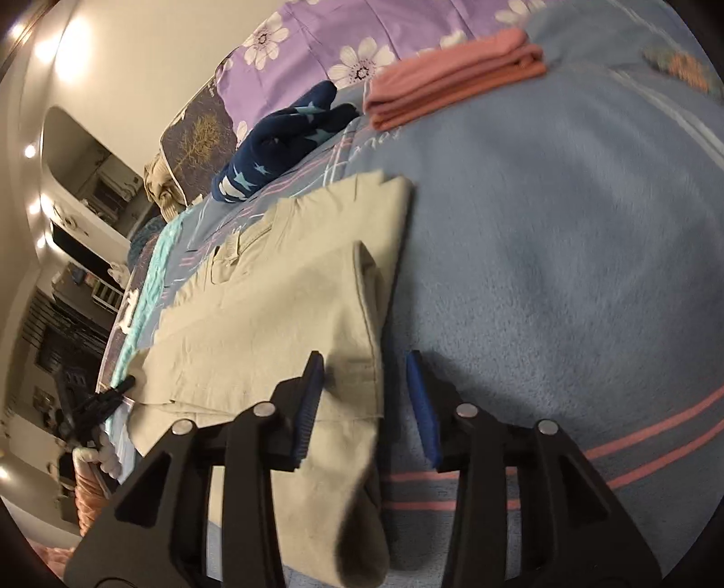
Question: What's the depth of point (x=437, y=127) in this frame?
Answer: about 20.9 cm

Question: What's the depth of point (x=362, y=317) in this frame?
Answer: about 13.2 cm

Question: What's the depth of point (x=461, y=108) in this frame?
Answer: about 20.3 cm

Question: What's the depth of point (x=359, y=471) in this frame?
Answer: about 9.8 cm

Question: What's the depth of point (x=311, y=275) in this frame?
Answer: about 16.3 cm

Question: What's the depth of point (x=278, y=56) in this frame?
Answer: about 73.2 cm

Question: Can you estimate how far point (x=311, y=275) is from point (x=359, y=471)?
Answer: about 11.0 cm

